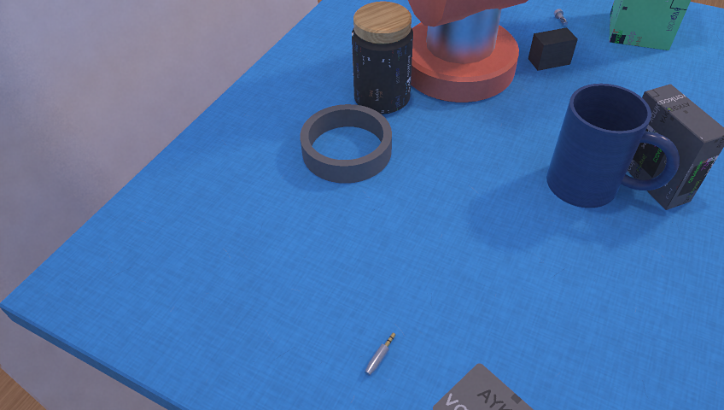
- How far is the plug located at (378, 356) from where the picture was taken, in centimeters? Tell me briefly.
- Roughly 44.2 centimeters from the viewpoint.
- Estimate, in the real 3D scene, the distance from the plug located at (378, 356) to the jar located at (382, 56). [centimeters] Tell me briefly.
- approx 29.7 centimeters
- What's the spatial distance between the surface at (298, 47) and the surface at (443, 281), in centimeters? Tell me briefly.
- Around 38.4 centimeters, point to point.
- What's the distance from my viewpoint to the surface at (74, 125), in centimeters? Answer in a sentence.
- The surface at (74, 125) sits about 68.5 centimeters away.
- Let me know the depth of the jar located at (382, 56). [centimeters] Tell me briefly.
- Around 57.9 centimeters.
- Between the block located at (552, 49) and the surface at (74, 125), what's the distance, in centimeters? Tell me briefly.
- Close to 56.6 centimeters.
